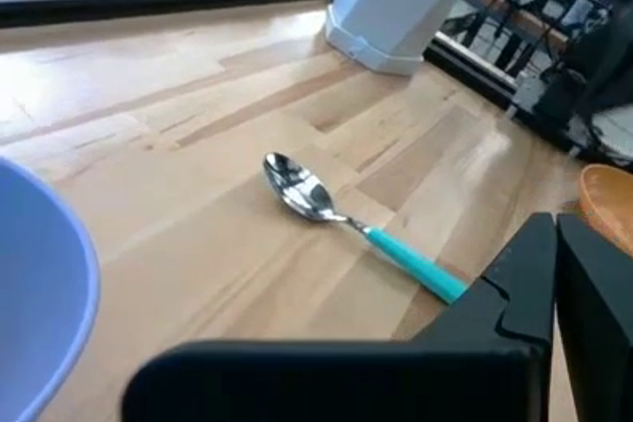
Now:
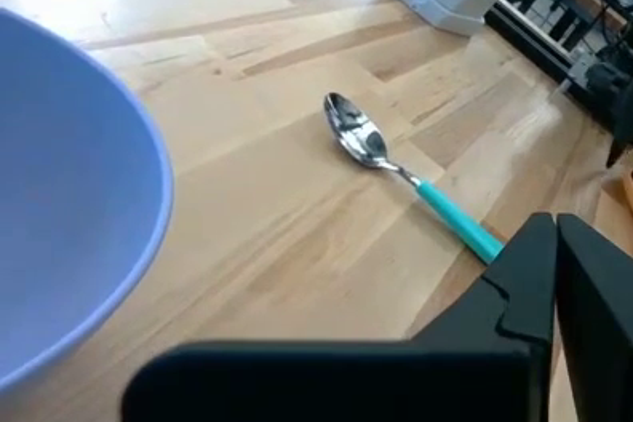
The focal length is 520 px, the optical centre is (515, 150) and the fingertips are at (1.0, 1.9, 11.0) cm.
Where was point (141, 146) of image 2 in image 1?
[59, 238]
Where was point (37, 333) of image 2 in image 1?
out of view
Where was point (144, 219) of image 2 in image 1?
[70, 312]
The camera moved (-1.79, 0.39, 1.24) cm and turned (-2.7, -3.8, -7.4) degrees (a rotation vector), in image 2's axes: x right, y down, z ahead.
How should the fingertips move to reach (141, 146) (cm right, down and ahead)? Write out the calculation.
Match in image 1: (59, 238)
Lens distortion: small
Without the rotation = (59, 238) rotated by (2.7, 3.8, 7.4) degrees = (113, 155)
Shift in x = 113 - 141 = -28 px
Pixels from centre = 113 - 515 = -402 px
Depth = (focal length × move right - pixels from centre × move ahead) / shift = (520 × (-1.79) - (-402) × 1.24) / (-28) = (-930.8 - (-498.48)) / (-28) = -432.32 / (-28) = 15.4 cm
Right of the camera ≈ -11.2 cm
Down from the camera ≈ -0.1 cm
Offset = (right, down, depth) - fingertips = (-11.2, -0.1, 15.4) - (1.0, 1.9, 11.0) = (-12.2, -2.0, 4.4) cm
Between the fingers? no
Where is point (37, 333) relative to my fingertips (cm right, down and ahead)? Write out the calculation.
Match in image 1: out of view, so can't triangulate
Depth by eye ≈ 16.8 cm
Right of the camera ≈ -15.7 cm
Down from the camera ≈ 6.0 cm
Offset = (right, down, depth) - fingertips = (-15.7, 6.0, 16.8) - (1.0, 1.9, 11.0) = (-16.7, 4.1, 5.8) cm
Between the fingers? no
